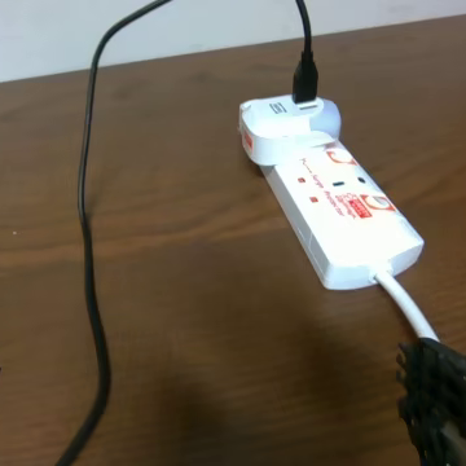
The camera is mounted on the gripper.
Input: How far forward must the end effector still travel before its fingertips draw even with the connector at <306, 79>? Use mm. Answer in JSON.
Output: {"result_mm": 243}
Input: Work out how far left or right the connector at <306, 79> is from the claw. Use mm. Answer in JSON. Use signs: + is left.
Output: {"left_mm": -84}
